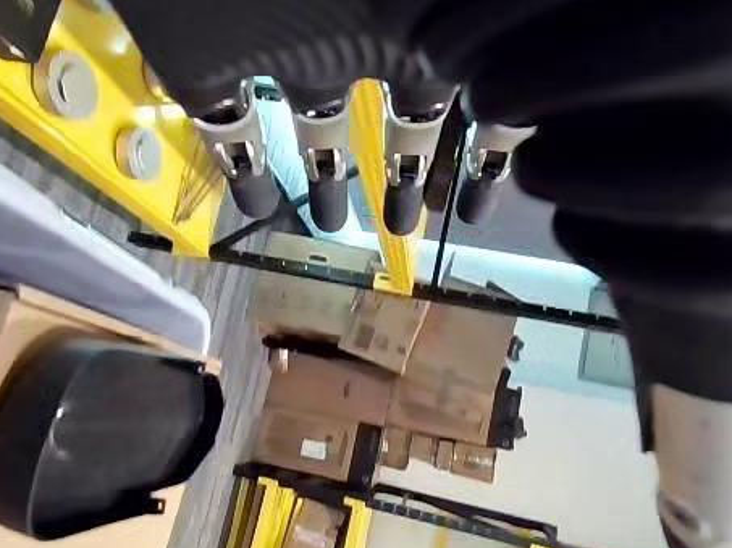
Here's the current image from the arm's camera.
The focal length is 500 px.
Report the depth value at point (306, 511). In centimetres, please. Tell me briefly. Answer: Seen from the camera, point (306, 511) lies at a depth of 186.9 cm.
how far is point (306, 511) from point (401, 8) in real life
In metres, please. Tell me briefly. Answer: The 3D distance between point (401, 8) and point (306, 511) comes to 2.051 m.
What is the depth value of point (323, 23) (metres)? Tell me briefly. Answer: The distance between the lens and point (323, 23) is 0.077 m.
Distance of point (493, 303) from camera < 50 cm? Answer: nope
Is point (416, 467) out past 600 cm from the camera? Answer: nope
